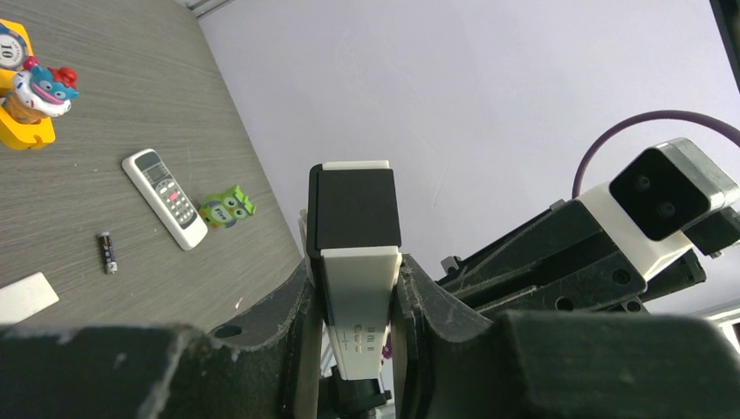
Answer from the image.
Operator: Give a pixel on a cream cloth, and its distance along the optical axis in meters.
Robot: Not visible.
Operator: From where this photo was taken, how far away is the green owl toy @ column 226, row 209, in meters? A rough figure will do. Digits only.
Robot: 0.55
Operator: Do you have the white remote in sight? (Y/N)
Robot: Y.
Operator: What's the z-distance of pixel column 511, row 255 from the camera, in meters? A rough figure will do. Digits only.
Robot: 0.20
